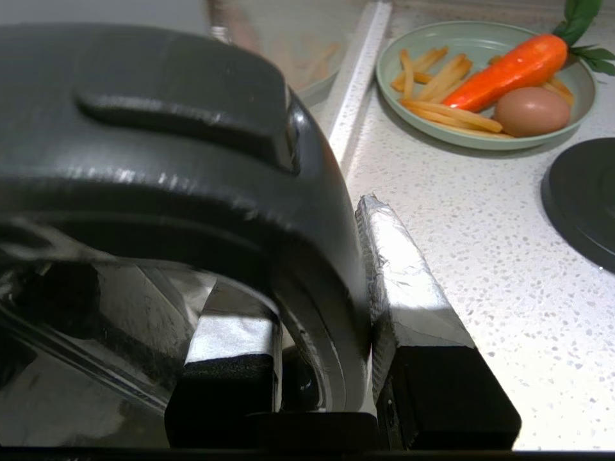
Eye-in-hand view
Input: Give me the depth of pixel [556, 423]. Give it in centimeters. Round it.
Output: 23 centimeters
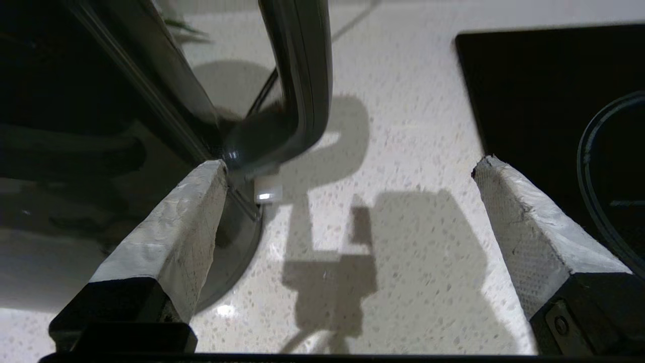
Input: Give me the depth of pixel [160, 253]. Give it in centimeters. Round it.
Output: 8 centimeters
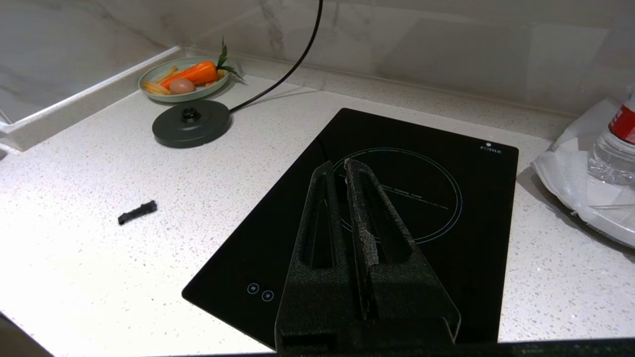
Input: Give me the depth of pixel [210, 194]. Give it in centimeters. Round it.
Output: 46 centimeters
